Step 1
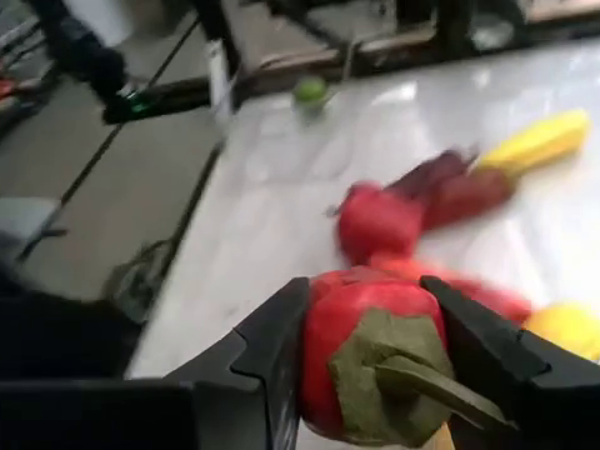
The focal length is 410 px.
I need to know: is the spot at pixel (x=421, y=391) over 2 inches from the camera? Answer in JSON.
{"estimate": true}
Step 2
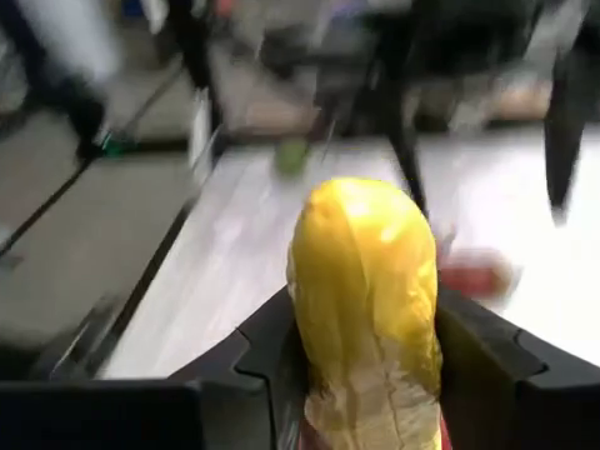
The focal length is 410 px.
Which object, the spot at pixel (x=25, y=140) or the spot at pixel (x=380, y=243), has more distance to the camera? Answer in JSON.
{"estimate": "spot at pixel (x=25, y=140)"}
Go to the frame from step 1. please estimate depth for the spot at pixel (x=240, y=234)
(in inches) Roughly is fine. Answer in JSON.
{"estimate_in": 19}
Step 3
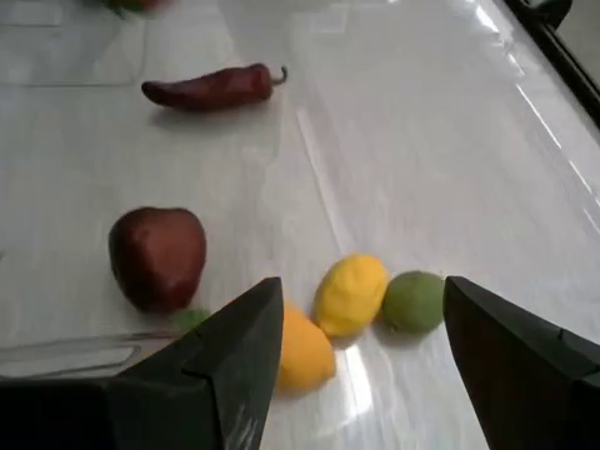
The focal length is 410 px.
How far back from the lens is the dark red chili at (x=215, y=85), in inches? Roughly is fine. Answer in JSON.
{"estimate_in": 16}
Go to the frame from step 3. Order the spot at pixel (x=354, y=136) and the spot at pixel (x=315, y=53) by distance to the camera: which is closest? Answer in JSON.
{"estimate": "spot at pixel (x=354, y=136)"}
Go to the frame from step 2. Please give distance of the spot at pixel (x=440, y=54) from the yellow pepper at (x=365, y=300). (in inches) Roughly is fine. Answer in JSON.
{"estimate_in": 8}
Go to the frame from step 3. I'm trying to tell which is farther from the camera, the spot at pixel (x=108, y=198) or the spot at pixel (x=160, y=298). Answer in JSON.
{"estimate": "spot at pixel (x=108, y=198)"}
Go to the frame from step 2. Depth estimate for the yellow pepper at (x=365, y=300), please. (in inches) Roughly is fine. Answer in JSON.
{"estimate_in": 3}
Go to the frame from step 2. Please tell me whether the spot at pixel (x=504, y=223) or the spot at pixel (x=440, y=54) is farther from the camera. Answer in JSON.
{"estimate": "spot at pixel (x=504, y=223)"}
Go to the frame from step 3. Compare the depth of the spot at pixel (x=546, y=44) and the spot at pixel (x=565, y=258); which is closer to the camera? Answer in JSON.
{"estimate": "spot at pixel (x=565, y=258)"}
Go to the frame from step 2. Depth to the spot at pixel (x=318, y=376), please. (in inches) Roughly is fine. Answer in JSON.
{"estimate_in": 3}
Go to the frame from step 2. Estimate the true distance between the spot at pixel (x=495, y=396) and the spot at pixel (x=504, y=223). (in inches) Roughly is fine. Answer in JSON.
{"estimate_in": 19}
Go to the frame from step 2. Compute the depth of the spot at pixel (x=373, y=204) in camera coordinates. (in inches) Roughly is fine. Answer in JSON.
{"estimate_in": 3}
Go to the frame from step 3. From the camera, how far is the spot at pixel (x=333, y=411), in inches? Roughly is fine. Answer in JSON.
{"estimate_in": 11}
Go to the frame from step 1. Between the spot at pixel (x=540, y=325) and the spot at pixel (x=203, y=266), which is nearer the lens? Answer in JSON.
{"estimate": "spot at pixel (x=540, y=325)"}
